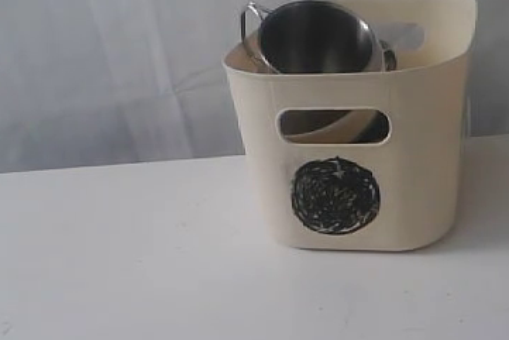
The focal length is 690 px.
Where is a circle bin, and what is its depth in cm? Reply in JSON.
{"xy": [382, 195], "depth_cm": 49.2}
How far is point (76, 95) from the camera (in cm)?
77.2
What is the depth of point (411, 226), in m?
0.51
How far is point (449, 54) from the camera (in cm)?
63.5
